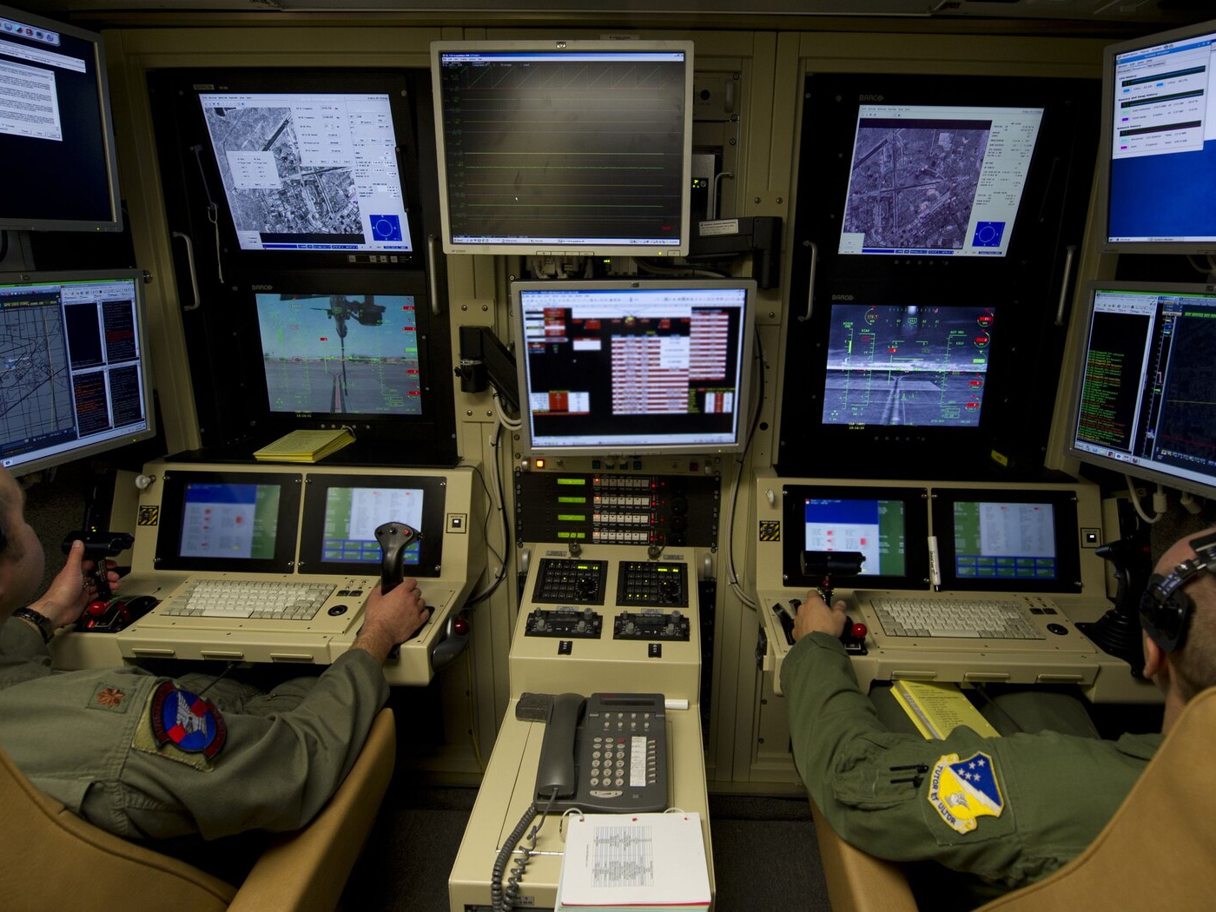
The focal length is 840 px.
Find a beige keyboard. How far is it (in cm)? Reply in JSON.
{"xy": [954, 618], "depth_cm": 127.0}
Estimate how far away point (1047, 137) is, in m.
1.319
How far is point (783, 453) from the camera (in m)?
1.483
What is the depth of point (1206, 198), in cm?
109.0
